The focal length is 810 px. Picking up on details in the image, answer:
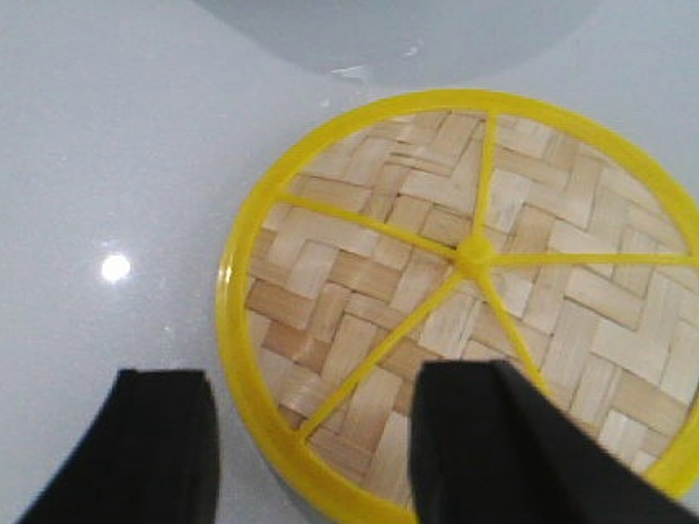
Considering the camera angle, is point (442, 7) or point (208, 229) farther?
point (442, 7)

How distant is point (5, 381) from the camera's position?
1.181 feet

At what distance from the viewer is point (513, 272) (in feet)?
1.11

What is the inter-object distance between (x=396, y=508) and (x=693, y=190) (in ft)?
0.70

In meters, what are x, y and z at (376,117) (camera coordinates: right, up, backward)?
(0.013, 0.071, -0.397)

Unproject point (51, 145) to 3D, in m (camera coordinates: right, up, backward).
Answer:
(-0.158, 0.061, -0.420)

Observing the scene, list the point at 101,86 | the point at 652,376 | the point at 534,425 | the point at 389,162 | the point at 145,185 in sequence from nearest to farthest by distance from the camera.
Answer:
the point at 534,425 < the point at 652,376 < the point at 389,162 < the point at 145,185 < the point at 101,86

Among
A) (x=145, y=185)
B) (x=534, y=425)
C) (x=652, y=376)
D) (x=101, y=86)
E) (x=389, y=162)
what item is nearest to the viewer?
(x=534, y=425)

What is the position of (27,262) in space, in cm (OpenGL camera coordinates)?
(-15.6, -0.1, -38.8)

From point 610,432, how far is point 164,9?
0.33 m

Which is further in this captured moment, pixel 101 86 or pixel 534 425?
pixel 101 86

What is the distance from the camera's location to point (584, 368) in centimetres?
32.7

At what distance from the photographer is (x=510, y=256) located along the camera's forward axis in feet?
1.12

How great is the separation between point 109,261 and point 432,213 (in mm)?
157

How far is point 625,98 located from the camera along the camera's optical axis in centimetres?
42.7

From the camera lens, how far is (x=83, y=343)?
0.37 meters

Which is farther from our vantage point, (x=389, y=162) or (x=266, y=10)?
(x=266, y=10)

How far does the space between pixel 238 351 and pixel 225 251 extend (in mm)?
49

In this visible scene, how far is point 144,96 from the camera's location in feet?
1.42

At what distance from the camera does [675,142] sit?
0.41m

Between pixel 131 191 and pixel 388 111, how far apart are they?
136 mm

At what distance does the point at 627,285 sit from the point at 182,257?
19.9 cm

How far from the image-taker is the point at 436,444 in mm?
93
